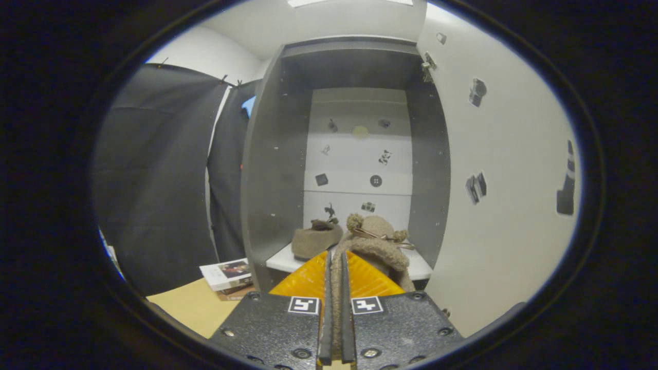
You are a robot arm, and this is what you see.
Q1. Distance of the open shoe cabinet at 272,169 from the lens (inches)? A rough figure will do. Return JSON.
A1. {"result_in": 14}

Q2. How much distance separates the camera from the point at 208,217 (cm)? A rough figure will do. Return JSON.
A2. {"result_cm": 75}

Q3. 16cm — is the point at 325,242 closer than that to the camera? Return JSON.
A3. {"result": false}

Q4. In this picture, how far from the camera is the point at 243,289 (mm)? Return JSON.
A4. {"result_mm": 440}

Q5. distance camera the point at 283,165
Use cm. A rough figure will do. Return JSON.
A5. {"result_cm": 40}

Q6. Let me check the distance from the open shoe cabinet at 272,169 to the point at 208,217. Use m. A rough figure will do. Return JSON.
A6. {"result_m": 0.76}

